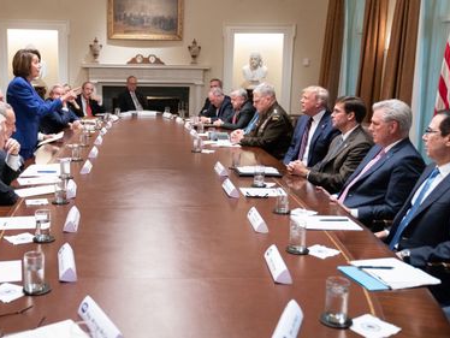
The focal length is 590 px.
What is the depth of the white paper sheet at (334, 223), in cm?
258.2
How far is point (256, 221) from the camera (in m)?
2.40
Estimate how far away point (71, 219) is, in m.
2.37
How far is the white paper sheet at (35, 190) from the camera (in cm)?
311.5
